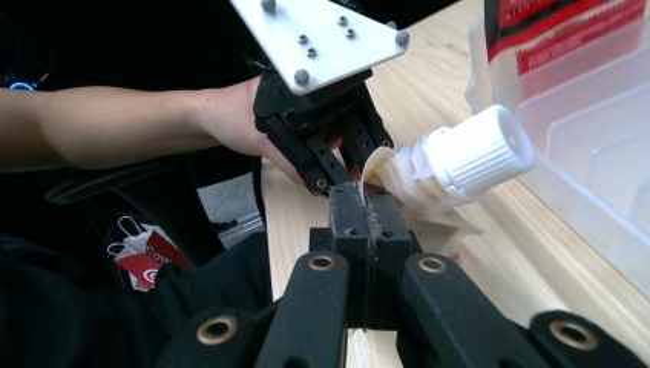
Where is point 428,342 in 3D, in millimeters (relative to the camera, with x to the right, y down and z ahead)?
(19, 29, 61)

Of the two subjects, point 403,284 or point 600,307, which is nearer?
point 403,284

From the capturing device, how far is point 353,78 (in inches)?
7.83

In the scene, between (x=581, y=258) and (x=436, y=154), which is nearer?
(x=436, y=154)

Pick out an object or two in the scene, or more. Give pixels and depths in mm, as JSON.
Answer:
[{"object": "white screw cap", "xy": [480, 151], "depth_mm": 91}]

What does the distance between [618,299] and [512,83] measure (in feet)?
0.419

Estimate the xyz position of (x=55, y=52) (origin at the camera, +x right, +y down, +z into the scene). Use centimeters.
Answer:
(-83.1, -41.0, 102.4)

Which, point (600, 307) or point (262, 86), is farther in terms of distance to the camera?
point (262, 86)

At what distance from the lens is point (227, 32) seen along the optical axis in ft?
3.171

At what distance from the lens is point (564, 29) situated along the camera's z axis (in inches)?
7.49

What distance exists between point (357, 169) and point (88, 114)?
28.2 centimetres

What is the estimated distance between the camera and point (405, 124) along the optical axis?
324mm

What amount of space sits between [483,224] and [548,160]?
0.205ft

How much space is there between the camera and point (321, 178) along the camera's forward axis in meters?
0.205

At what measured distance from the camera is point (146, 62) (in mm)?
1021

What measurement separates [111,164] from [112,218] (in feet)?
3.401

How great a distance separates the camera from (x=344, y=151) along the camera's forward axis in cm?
24.0

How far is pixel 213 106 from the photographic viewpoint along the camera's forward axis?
269 millimetres
